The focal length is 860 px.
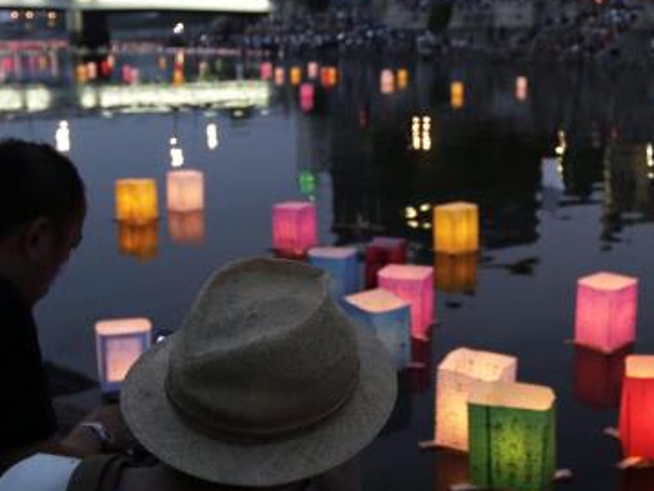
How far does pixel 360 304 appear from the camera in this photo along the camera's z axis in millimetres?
6218

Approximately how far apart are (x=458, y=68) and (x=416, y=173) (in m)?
28.2

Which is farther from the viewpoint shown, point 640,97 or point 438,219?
point 640,97

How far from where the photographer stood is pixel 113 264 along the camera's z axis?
30.3 ft

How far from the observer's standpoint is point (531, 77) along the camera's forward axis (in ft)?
110

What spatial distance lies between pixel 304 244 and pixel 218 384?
7.98 metres

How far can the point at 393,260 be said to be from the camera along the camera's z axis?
7848mm

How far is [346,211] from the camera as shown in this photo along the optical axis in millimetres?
11608

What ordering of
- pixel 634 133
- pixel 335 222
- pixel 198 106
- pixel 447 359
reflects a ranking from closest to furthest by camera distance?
pixel 447 359 < pixel 335 222 < pixel 634 133 < pixel 198 106

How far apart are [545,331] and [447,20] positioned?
5675 centimetres

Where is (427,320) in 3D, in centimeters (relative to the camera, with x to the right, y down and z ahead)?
(84, 60, 711)

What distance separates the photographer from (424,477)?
203 inches

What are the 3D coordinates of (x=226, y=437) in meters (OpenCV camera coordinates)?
(-0.17, 0.32, 1.50)

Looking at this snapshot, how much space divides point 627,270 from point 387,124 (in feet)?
38.5

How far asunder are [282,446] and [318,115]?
20980 mm

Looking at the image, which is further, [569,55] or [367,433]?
[569,55]

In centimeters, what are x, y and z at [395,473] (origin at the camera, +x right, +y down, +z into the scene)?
(41, 132, 519)

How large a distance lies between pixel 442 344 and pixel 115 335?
8.50ft

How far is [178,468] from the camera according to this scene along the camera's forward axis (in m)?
1.46

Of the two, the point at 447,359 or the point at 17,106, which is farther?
the point at 17,106

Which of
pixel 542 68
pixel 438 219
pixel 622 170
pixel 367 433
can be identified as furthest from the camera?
pixel 542 68

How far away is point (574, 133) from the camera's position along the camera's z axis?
18.2 m

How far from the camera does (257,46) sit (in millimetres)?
71230
